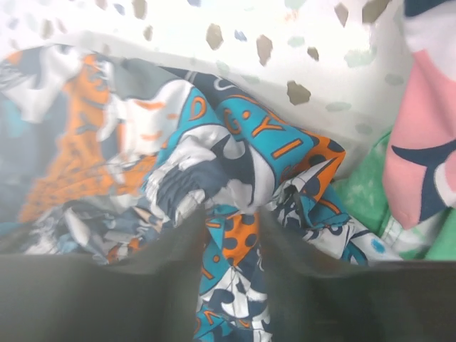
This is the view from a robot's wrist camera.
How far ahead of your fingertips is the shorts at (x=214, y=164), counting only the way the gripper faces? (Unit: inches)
approximately 1.1 in
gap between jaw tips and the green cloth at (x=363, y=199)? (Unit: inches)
approximately 3.8 in
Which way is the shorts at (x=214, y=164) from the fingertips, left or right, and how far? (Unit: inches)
left 0.4 in
